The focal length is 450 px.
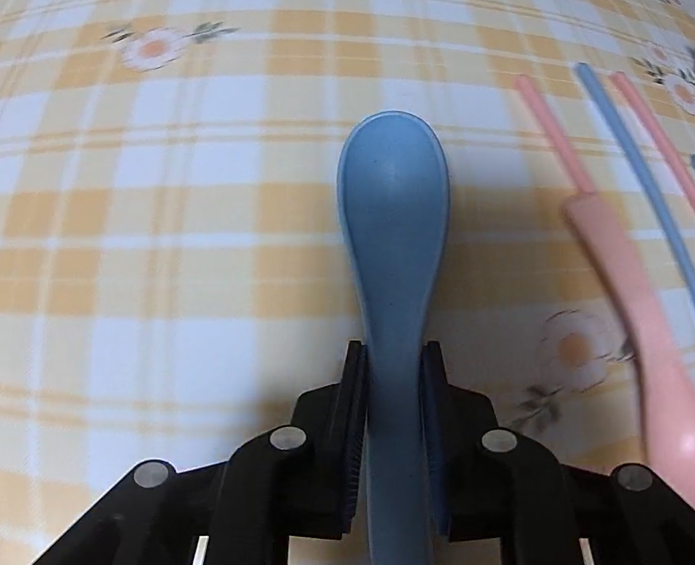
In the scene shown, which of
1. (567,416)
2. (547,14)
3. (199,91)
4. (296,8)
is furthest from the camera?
(547,14)

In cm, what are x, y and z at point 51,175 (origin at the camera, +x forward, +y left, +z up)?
(14.7, 11.9, 3.8)

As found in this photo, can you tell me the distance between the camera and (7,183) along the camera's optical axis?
14.4 cm

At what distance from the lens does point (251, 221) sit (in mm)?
149

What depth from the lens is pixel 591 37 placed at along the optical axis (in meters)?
0.215

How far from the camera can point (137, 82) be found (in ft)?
0.546

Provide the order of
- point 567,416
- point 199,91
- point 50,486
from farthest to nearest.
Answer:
point 199,91 > point 567,416 > point 50,486

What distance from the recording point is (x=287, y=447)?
0.077 metres

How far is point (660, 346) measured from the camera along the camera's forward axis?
13.0 centimetres

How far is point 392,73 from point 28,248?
0.166 metres

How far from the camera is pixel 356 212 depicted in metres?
0.140

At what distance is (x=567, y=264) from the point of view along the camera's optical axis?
15.6 cm

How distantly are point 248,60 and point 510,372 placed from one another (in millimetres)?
164

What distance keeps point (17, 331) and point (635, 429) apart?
223 millimetres

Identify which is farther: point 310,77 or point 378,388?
point 310,77

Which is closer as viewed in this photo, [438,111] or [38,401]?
[38,401]

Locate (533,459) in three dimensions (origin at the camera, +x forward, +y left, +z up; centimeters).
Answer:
(7.0, -3.2, -3.2)

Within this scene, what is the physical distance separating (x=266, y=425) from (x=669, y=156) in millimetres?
224

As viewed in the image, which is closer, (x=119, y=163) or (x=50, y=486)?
(x=50, y=486)

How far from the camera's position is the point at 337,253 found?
0.148 metres

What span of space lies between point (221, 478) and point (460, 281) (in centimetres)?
10.3

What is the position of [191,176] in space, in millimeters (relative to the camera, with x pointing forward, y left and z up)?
(153, 57, 37)

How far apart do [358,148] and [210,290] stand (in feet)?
0.217
